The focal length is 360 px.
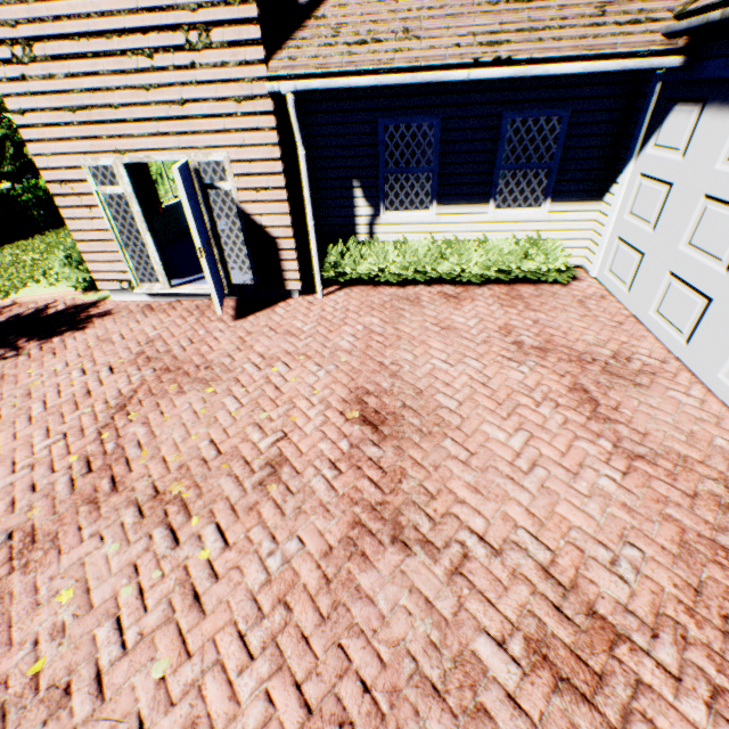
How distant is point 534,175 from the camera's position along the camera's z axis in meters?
6.73

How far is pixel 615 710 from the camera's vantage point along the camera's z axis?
2.12 m

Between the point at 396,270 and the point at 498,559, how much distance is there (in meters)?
5.23

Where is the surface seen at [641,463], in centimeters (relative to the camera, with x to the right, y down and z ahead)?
(265, 94, 348)

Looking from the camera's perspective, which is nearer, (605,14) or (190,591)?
(190,591)

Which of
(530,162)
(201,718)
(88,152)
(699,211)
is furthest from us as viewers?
(530,162)

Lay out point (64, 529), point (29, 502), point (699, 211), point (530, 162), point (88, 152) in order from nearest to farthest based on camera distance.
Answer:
point (64, 529) → point (29, 502) → point (699, 211) → point (88, 152) → point (530, 162)

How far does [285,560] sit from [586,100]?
7529mm

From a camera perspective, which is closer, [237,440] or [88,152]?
[237,440]

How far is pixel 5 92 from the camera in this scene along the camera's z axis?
5430 mm

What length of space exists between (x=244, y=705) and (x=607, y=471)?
3.44m

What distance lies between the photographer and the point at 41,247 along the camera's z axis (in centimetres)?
1318

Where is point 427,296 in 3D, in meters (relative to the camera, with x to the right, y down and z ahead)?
(1.16, -1.24, 6.67)

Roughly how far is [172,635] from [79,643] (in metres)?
0.66

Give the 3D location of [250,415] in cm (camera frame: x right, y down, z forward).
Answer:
(-138, 61, 439)

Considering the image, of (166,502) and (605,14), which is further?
(605,14)

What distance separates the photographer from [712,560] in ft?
8.99

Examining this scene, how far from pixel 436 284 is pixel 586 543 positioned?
5.16 meters

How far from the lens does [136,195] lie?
6.14 metres

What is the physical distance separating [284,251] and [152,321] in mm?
2748

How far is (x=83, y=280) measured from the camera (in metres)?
7.57

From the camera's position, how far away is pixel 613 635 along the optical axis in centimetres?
241

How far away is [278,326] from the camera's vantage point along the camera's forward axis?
6137mm
